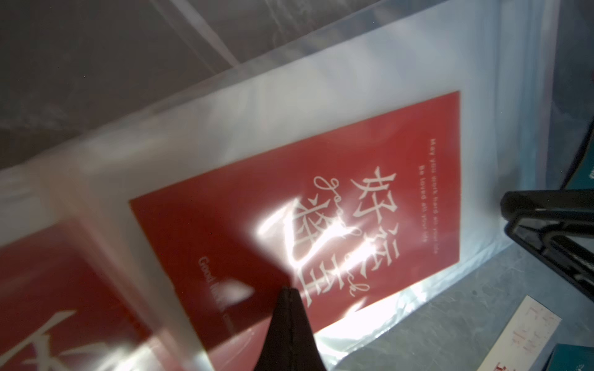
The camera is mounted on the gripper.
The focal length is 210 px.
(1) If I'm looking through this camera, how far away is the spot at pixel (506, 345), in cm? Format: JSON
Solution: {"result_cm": 20.2}
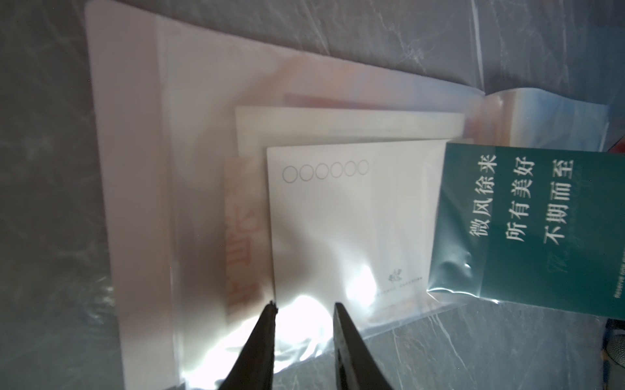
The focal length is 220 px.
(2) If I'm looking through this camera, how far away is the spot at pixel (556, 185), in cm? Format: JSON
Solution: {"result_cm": 12.2}
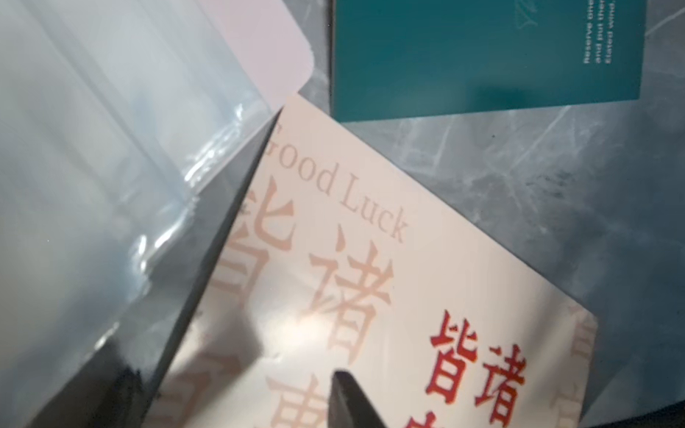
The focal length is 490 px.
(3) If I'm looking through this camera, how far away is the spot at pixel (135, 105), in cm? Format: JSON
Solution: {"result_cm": 8.9}
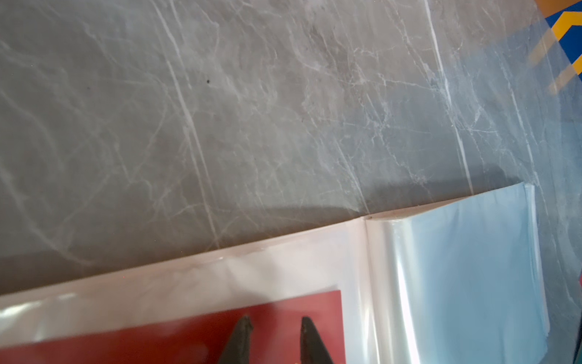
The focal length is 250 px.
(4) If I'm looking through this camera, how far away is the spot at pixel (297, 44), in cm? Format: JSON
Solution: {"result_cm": 14.0}
